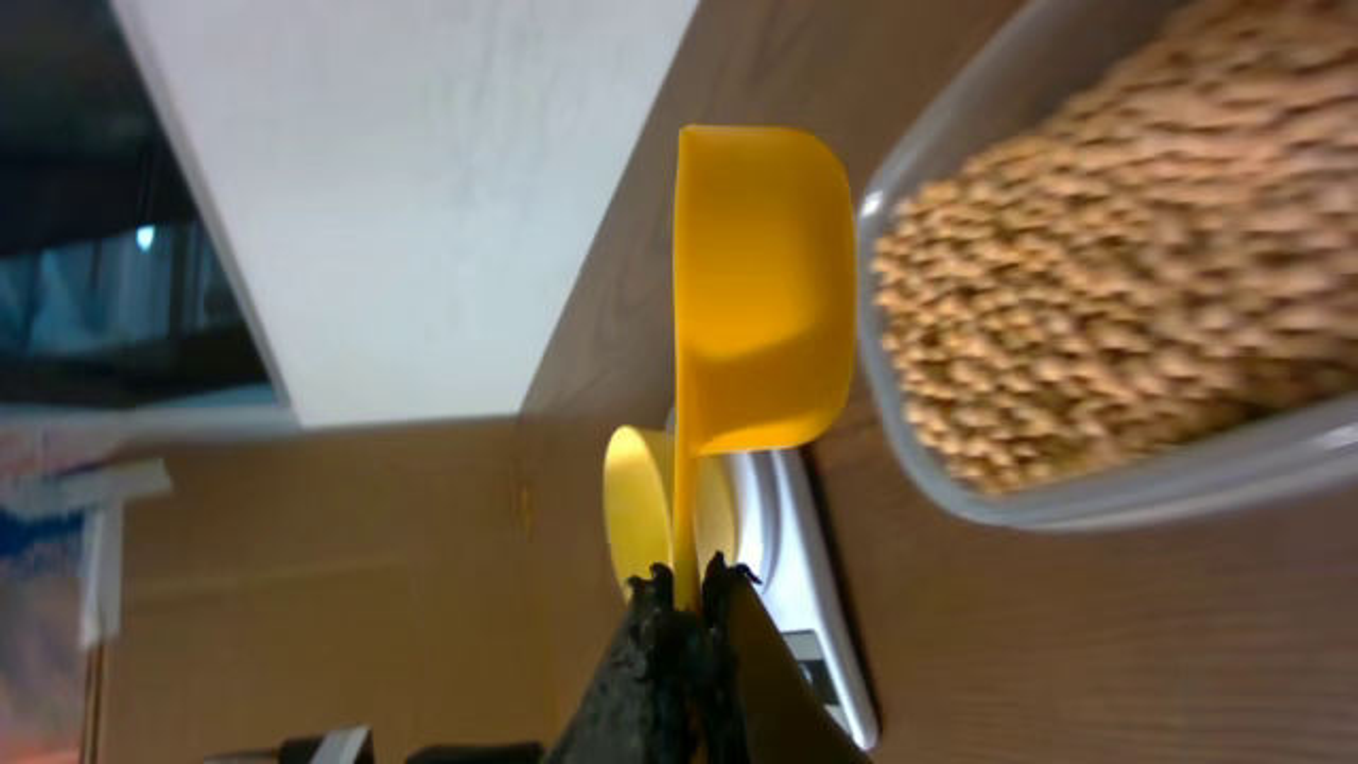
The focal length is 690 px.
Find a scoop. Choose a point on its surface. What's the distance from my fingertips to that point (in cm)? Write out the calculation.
Where the fingertips would meet: pixel (671, 631), depth ≈ 9.5 cm
Scoop: pixel (760, 187), depth ≈ 10.6 cm
Ahead = object depth − fingertip depth = 10.6 − 9.5 = 1.1 cm
Right of the fingertips ≈ 1.4 cm
Down from the fingertips ≈ -6.4 cm
Straight-line distance = √(ahead² + right² + down²) = √(1.1² + 1.4² + (-6.4)²) = 6.6 cm
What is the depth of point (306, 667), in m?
0.98
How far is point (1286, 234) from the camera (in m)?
0.14
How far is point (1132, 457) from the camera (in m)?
0.16
